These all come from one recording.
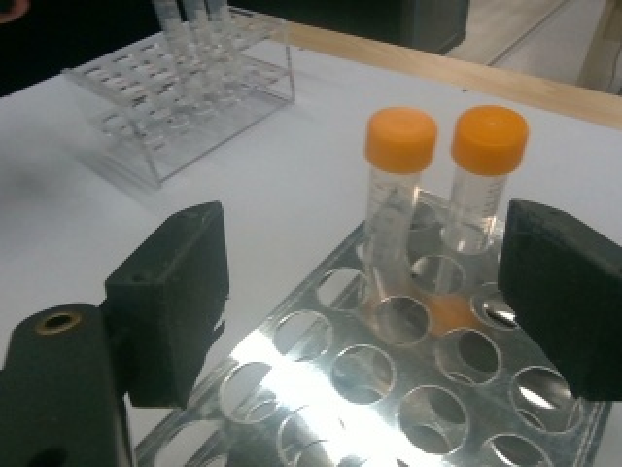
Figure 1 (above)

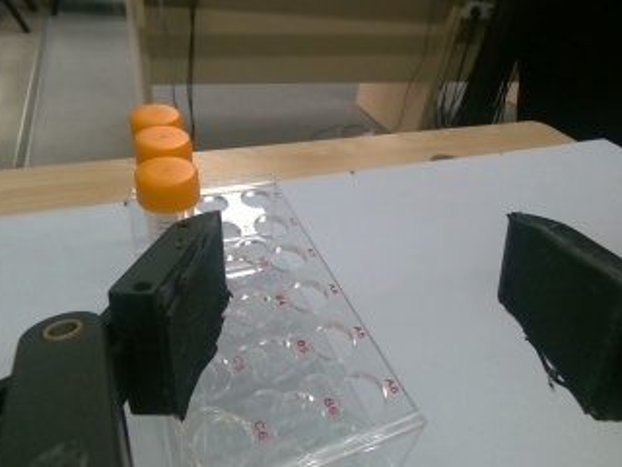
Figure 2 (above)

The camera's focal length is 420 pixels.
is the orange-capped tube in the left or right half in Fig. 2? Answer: left
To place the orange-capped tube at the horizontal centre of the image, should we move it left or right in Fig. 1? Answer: left
